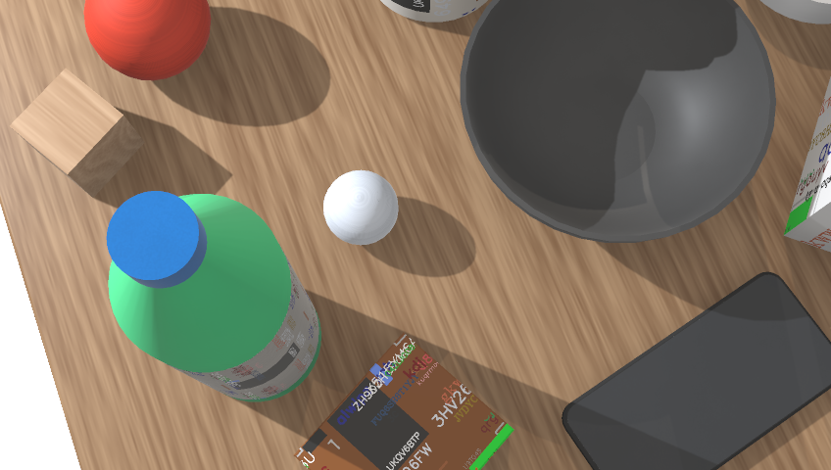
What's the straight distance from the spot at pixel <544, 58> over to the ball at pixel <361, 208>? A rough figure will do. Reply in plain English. The 3D distance between the spot at pixel <544, 58> and the ball at pixel <361, 208> comes to 0.14m.
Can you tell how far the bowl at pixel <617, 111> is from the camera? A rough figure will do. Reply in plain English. The z-distance from the camera to the bowl at pixel <617, 111> is 0.57m.
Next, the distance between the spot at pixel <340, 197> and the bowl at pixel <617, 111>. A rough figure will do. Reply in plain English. The direct distance between the spot at pixel <340, 197> and the bowl at pixel <617, 111> works out to 0.17m.
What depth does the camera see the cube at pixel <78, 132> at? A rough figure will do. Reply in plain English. The cube at pixel <78, 132> has a depth from the camera of 0.52m.
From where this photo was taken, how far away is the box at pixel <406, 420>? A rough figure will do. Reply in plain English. The scene depth at the box at pixel <406, 420> is 0.50m.
